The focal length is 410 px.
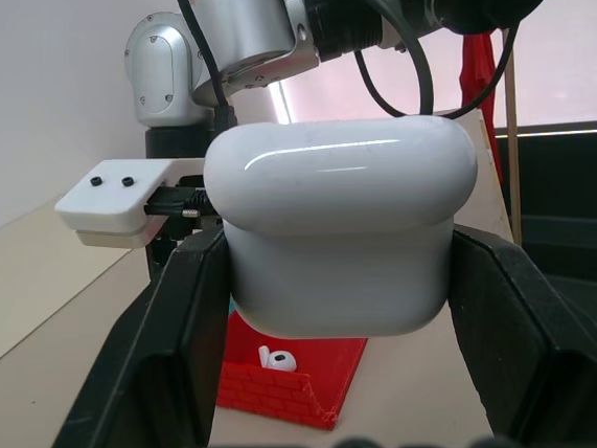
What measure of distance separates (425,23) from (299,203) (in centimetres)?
21.6

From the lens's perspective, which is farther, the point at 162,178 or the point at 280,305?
the point at 162,178

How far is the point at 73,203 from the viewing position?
181 mm

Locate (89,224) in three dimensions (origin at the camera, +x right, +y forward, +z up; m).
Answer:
(-0.092, 0.179, 0.000)

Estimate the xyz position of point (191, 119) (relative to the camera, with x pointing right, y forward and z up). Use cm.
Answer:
(-6.4, 24.5, 6.2)

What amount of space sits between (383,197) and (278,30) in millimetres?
190

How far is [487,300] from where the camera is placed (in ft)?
0.245

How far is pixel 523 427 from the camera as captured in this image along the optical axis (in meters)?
0.066

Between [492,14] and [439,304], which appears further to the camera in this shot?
[492,14]

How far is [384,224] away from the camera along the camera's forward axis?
3.08 inches

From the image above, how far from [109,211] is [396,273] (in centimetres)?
13.5

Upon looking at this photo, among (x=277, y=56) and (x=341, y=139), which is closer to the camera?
(x=341, y=139)

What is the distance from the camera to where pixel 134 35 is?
9.54 inches

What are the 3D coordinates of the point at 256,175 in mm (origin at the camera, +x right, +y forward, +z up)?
(-8, 75, 9)

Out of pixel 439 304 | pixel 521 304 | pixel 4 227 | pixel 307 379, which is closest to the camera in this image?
pixel 521 304

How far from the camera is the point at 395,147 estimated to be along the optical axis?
0.073m

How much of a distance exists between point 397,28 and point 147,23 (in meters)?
0.144

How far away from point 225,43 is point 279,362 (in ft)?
0.591

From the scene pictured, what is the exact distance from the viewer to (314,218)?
7.8 cm

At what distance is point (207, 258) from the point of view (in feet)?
0.259

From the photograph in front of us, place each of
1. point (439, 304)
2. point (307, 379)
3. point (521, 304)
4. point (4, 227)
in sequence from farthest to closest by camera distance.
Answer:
point (4, 227) → point (307, 379) → point (439, 304) → point (521, 304)

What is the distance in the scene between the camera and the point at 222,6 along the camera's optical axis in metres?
0.224

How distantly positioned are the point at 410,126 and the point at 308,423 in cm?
17.0
